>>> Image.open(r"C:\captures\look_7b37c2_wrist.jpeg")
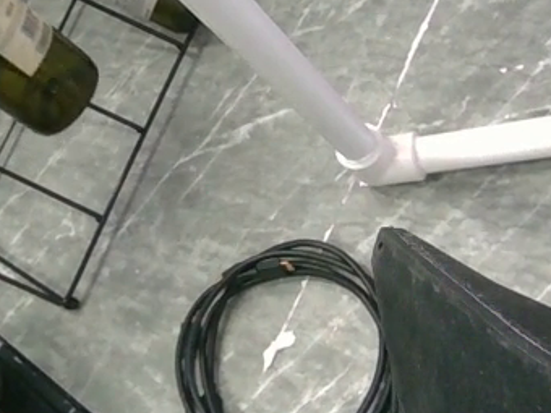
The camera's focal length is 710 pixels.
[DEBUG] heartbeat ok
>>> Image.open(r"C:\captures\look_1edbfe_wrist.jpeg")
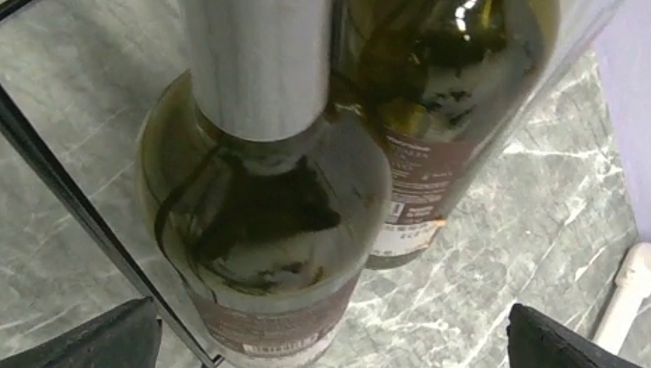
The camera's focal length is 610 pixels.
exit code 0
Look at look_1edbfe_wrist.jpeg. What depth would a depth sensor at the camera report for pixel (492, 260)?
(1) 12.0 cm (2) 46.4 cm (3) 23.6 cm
2
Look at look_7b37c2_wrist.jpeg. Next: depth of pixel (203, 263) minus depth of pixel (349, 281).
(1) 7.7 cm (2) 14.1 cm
1
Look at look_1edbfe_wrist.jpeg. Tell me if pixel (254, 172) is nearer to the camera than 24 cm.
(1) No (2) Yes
2
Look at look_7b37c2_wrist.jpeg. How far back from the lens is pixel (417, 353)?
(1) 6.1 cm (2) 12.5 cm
2
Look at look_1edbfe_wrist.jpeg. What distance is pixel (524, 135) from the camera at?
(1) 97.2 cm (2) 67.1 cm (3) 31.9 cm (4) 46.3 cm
4
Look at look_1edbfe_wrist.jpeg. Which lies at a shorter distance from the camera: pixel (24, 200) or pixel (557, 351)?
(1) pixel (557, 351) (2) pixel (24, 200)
1
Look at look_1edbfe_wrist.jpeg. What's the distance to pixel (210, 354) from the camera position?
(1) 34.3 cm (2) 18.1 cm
1
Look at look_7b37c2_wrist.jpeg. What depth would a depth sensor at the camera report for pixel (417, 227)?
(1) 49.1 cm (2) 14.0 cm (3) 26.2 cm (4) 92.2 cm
1
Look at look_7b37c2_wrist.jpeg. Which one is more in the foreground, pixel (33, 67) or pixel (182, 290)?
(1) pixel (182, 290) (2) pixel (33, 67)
2
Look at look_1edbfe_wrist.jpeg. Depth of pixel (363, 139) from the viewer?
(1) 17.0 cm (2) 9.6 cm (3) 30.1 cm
1
